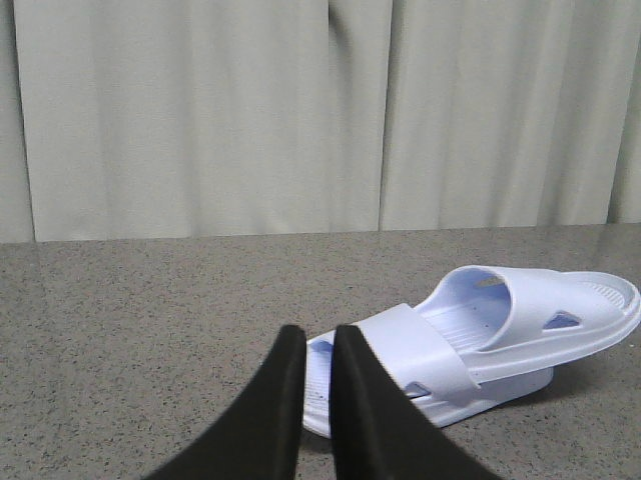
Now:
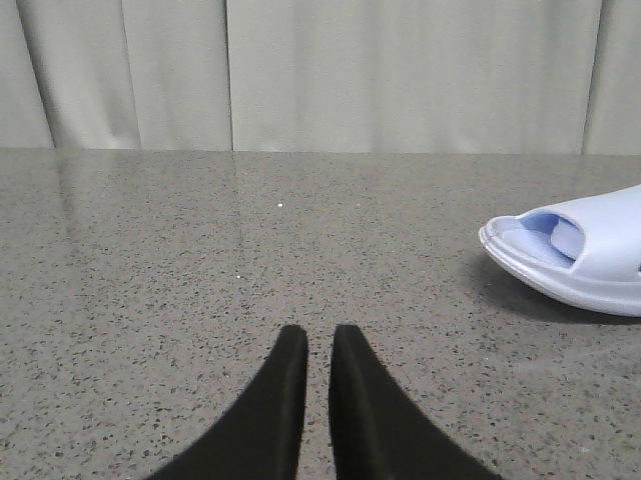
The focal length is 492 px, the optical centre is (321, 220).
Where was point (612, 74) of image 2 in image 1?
[397, 166]
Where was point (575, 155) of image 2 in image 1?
[373, 232]
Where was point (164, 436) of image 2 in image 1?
out of view
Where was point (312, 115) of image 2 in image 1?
[126, 202]
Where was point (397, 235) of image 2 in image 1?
[205, 356]
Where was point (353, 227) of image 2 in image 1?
[161, 350]
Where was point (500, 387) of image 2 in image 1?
out of view
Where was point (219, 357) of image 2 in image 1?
out of view
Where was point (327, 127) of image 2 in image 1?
[142, 213]
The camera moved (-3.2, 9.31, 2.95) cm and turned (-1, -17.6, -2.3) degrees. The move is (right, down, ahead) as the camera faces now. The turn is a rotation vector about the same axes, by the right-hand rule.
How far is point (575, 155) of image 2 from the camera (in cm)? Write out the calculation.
Same point in image 1: (373, 232)
Lens distortion: small
Corrected for the turn = (373, 232) rotated by (1, 17.6, 2.3) degrees = (536, 229)
Disparity in y = 229 - 155 = 74 px
Pixels from centre = 229 - 220 = 9 px
Depth = (focal length * move down - pixels from centre * move ahead) / disparity = (492 * 9.31 - 9 * 2.95) / 74 = (4580.52 - 26.55) / 74 = 4553.97 / 74 = 61.5 cm
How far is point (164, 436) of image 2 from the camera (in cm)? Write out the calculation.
Same point in image 1: out of view, so can't triangulate
Depth ~ 21.1 cm
